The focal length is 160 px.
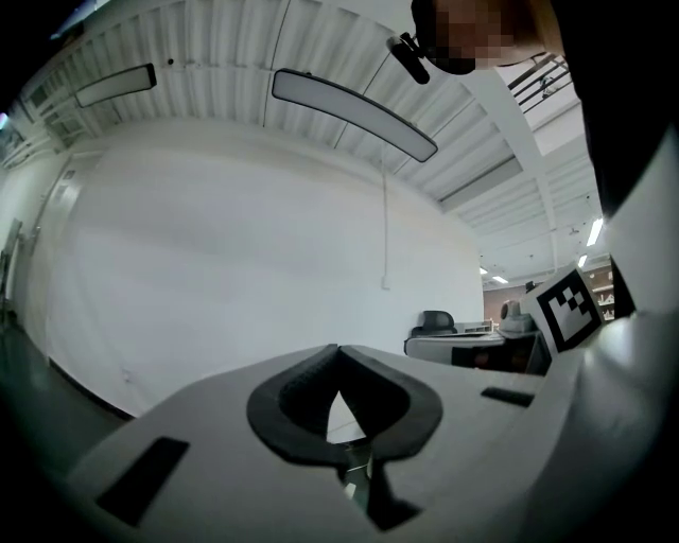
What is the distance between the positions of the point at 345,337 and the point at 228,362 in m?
0.734

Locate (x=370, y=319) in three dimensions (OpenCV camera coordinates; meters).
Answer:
(0.229, 0.369, 1.123)

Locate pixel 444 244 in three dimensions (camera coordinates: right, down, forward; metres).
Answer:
(1.275, -0.303, 1.737)

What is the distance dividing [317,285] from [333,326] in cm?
28.6

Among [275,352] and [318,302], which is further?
[318,302]

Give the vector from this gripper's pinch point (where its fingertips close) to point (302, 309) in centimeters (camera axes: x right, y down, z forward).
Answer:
(-23.5, 19.5, 85.4)

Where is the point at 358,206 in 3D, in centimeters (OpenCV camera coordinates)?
(16.2, -54.8, 132.8)

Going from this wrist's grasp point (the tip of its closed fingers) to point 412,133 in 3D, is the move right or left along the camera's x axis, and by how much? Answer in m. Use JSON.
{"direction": "right", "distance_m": 0.492}

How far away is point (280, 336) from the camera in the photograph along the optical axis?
0.875 meters

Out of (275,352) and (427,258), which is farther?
(427,258)

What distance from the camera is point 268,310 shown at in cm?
88.6

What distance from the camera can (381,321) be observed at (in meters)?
1.153

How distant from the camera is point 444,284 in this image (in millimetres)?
1557

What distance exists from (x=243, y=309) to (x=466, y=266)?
2.548 metres

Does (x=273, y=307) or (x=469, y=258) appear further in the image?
(x=469, y=258)

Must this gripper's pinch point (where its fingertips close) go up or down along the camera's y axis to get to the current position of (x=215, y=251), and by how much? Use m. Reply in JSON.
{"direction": "up", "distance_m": 0.160}

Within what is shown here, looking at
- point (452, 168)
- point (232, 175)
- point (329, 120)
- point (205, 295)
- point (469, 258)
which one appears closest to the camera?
point (205, 295)

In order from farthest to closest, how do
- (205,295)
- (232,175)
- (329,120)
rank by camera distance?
(329,120), (232,175), (205,295)

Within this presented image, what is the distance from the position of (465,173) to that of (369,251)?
5.217 ft

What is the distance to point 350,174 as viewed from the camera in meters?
1.398

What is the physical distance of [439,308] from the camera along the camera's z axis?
1450mm

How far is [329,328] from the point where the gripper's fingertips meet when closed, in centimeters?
94.9

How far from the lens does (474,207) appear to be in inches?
73.35

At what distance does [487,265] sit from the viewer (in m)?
3.799

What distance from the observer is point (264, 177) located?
1.059 meters

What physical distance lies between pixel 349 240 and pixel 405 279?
24.03 inches

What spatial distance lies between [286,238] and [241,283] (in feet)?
1.347
